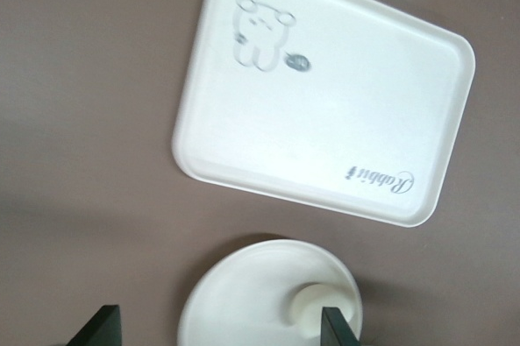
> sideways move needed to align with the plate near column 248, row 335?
right by 1.7 cm
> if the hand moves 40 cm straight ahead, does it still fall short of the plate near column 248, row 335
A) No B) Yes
A
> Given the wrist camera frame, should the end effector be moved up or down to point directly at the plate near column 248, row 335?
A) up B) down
B
